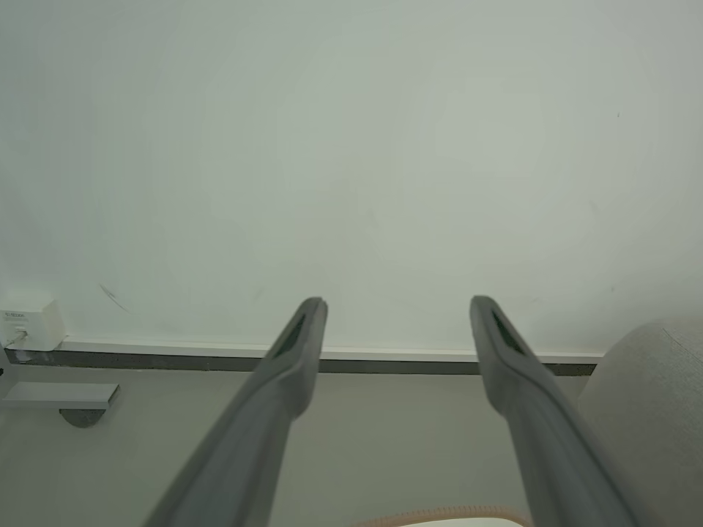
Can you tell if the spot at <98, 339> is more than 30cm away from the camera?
Yes
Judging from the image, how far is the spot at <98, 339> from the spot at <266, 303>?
~35.0cm
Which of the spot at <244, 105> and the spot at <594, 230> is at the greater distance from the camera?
The spot at <594, 230>
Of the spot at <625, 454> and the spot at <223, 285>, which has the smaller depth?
The spot at <625, 454>
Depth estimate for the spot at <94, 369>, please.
~76.9cm
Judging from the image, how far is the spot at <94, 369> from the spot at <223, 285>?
~34.4cm
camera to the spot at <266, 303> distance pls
~72.7cm
